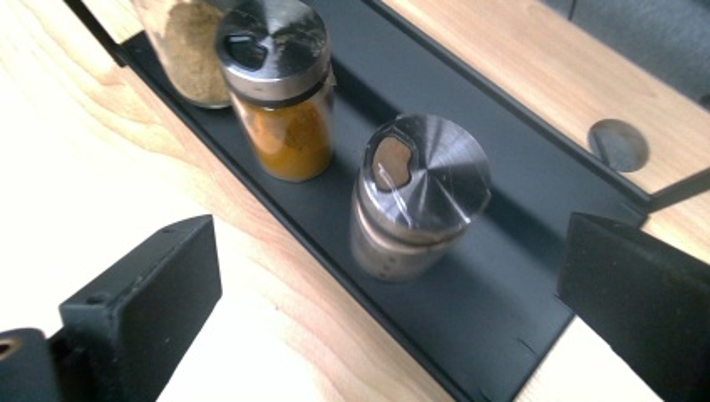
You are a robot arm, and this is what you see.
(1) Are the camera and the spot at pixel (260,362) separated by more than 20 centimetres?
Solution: yep
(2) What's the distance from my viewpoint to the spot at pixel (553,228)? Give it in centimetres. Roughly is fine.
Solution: About 29 centimetres from the camera.
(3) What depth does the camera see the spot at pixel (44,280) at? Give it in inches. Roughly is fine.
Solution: It's 10 inches away.
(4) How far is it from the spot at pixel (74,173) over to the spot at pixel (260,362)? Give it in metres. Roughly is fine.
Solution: Roughly 0.21 metres.
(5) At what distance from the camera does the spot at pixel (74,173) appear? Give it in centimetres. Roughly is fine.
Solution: 29 centimetres, roughly.
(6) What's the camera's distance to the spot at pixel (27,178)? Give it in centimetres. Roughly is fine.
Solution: It's 28 centimetres away.
